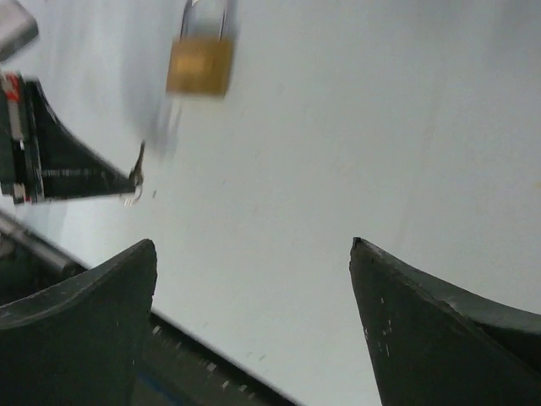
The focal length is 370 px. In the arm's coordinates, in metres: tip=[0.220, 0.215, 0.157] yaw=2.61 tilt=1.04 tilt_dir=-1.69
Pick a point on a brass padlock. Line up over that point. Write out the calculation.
Brass padlock: at (200, 55)
Where the gripper would land: (360, 232)
Error right in the image ≈ -0.134 m
Error up in the image ≈ 0.152 m
Image right, in the arm's axes = (cos(yaw), sin(yaw)) = (cos(2.61), sin(2.61)) = (-0.862, 0.507)
Image up, in the arm's axes = (-sin(yaw), cos(yaw)) = (-0.507, -0.862)
Move = error right · image right + error up · image up = -0.134 · (-0.862, 0.507) + 0.152 · (-0.507, -0.862) = (0.038, -0.199) m
Target = tip + move = (0.220, 0.215) + (0.038, -0.199) = (0.258, 0.016) m
Distance to move = √(0.038² + (-0.199)²) = 0.203 m
Already lined up (within 0.02 m)? 0.203 ≥ 0.02, so no
